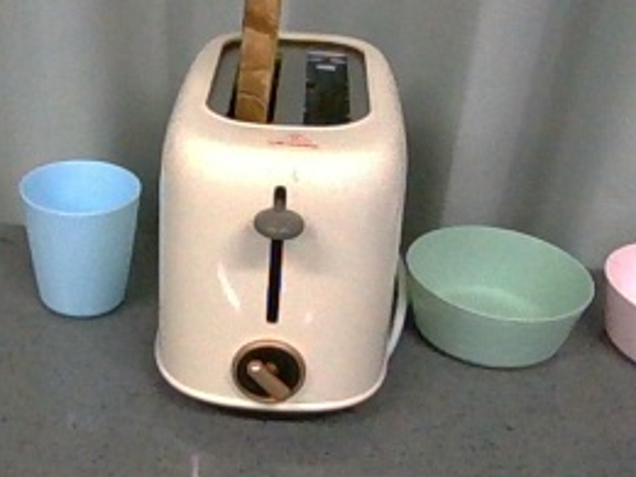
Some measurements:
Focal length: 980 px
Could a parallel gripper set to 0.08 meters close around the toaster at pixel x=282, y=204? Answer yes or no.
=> no
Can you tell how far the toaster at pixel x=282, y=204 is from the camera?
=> About 46.9 centimeters.
